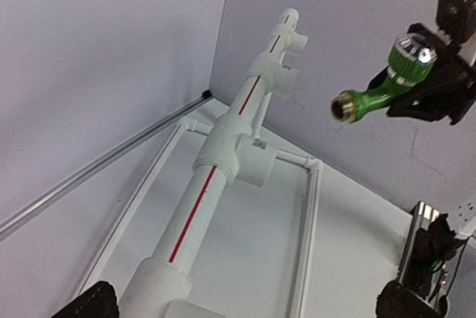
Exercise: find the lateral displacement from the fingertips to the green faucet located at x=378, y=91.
The side offset from the fingertips to the green faucet located at x=378, y=91 works out to 10.9 cm to the right.
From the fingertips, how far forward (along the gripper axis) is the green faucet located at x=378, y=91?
Projected onto the approach axis, the distance from the fingertips to the green faucet located at x=378, y=91 comes to 18.2 cm.
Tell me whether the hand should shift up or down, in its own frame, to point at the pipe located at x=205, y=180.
In gripper coordinates, pointing straight at the pipe located at x=205, y=180 requires the gripper to move down.
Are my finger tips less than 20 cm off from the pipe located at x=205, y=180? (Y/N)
Y
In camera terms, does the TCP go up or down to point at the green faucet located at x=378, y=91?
To point straight at the green faucet located at x=378, y=91, the robot's hand shifts in its camera picture up.
